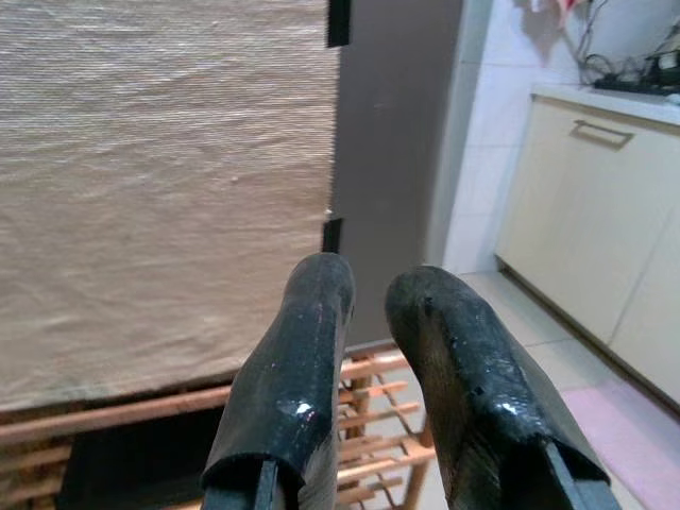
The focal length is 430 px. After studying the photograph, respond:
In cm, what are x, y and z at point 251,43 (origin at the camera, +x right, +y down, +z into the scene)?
(-5.5, -13.4, 26.8)

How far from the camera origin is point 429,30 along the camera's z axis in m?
0.299

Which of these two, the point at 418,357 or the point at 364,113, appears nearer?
the point at 418,357

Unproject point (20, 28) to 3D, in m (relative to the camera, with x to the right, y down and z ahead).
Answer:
(-0.175, -0.125, 0.235)

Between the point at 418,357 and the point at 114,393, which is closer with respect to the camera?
the point at 418,357

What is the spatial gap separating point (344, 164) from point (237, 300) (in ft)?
0.461

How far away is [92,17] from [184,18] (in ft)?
0.162

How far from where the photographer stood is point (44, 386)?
0.341 m

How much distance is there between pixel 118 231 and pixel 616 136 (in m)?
1.238

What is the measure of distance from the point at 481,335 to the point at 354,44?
0.269 m

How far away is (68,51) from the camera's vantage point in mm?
245

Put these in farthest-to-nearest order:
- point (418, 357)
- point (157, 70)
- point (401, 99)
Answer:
point (401, 99), point (157, 70), point (418, 357)

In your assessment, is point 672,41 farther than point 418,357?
Yes

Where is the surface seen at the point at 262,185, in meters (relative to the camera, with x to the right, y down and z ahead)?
(-0.056, -0.051, 0.313)

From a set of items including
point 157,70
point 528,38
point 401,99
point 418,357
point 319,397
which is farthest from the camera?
point 528,38

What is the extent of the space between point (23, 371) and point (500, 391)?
38.8cm

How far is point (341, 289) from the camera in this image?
0.085 m

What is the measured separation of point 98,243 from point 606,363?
1.399 metres

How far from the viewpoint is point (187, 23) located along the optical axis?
25.4 cm

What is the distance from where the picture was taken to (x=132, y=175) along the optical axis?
28.6 centimetres

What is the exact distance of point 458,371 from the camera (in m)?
0.064

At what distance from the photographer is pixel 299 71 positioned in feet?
0.930

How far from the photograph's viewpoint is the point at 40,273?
0.301 meters
